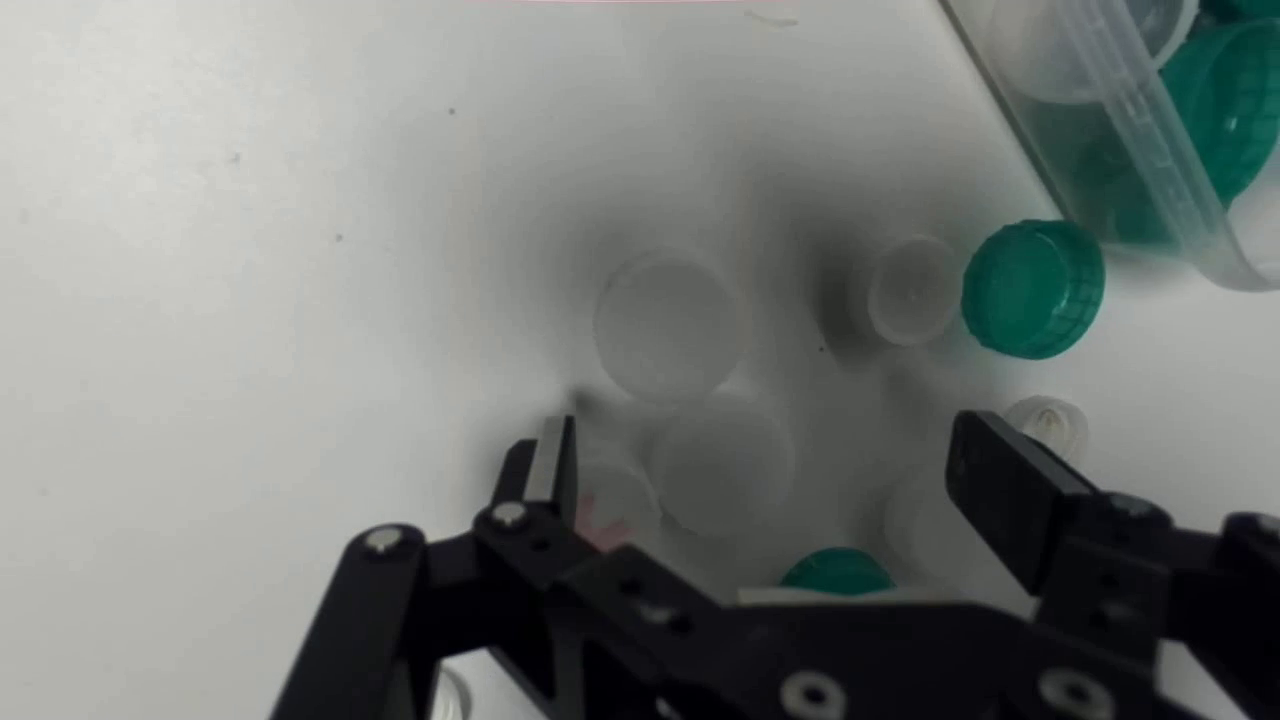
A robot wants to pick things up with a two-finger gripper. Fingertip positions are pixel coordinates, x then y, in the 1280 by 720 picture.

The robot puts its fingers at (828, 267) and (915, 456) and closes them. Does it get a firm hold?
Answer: No

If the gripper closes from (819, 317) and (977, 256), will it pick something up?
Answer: Yes

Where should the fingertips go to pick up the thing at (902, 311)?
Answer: [[872, 382], [931, 195]]

